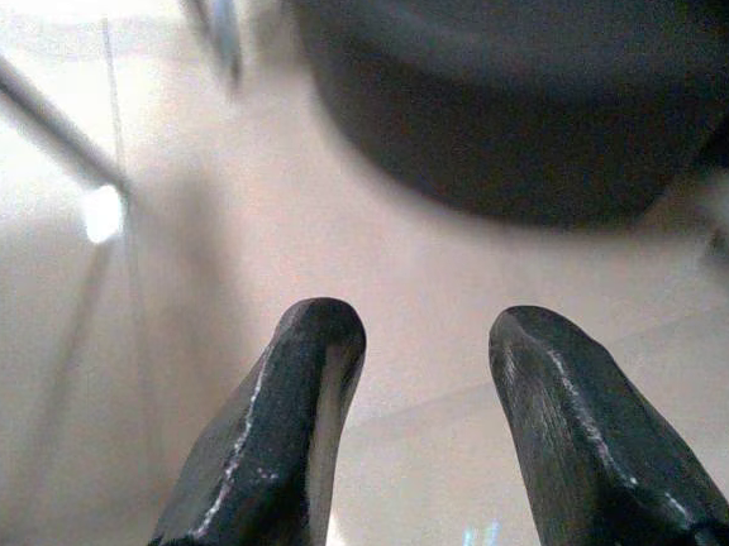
Prompt: Would the spot at (x=356, y=238) be farther from the viewpoint than the spot at (x=360, y=329)?
1: No
2: Yes
Response: 2

Prompt: i need the depth for the spot at (x=432, y=297)
1: 49.1 centimetres
2: 73.2 centimetres
Response: 2

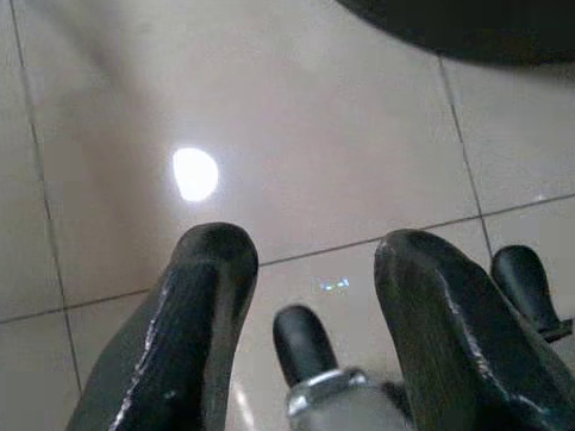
Prompt: i need the depth for the spot at (x=275, y=230)
1: 62.1 centimetres
2: 35.7 centimetres
Response: 1

